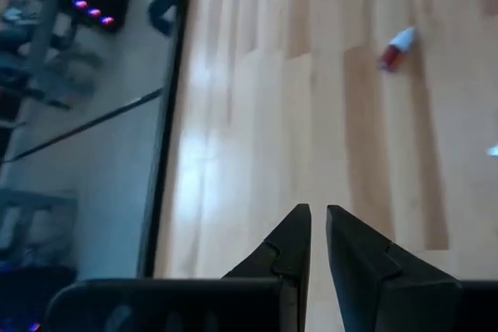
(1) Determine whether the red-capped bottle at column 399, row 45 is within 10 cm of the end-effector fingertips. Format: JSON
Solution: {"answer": false}
